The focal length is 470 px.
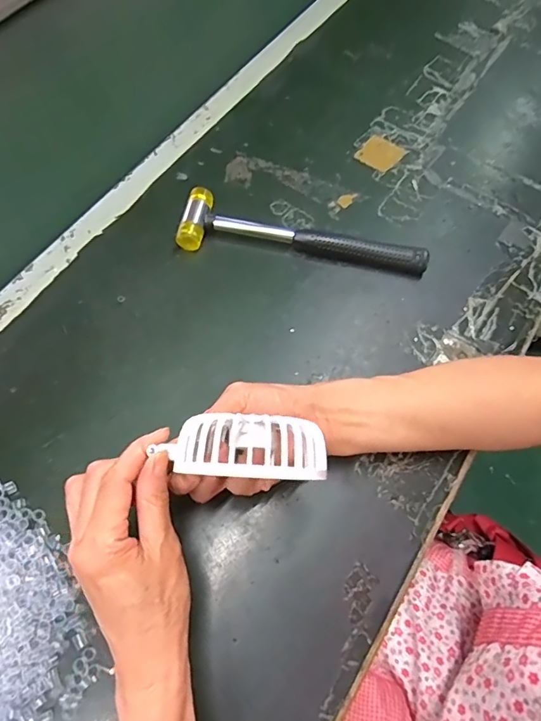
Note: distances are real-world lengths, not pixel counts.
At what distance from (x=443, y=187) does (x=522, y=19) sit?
13.19 inches

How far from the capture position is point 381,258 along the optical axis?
0.45 m

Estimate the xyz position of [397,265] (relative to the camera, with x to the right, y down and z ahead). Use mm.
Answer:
(122, -92, 456)

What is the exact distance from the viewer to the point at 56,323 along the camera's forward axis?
0.43m

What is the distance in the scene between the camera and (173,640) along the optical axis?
266mm

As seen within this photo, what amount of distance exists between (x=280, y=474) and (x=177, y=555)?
0.09 m

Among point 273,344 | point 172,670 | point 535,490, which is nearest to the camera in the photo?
point 172,670

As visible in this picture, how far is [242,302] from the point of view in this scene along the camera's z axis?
1.436 feet

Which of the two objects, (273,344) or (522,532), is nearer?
(273,344)

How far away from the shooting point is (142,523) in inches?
10.87

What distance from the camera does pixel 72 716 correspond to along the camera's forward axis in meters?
0.31

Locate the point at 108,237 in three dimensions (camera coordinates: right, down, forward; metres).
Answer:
(-0.159, -0.121, 0.464)

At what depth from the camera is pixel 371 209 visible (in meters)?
0.50

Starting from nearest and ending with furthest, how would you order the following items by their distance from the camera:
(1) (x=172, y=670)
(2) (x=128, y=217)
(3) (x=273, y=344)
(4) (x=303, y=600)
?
1. (1) (x=172, y=670)
2. (4) (x=303, y=600)
3. (3) (x=273, y=344)
4. (2) (x=128, y=217)

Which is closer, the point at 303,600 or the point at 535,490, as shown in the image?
the point at 303,600

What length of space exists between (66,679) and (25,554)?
88 millimetres

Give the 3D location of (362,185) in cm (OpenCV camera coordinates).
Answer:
(9.9, -18.8, 50.9)

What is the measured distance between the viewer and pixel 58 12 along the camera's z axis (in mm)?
721

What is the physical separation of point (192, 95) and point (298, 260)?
509 millimetres

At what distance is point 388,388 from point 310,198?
23.6 centimetres

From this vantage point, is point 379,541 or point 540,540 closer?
point 379,541

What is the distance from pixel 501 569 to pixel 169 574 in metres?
0.23

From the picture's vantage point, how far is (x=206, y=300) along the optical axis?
0.44 m
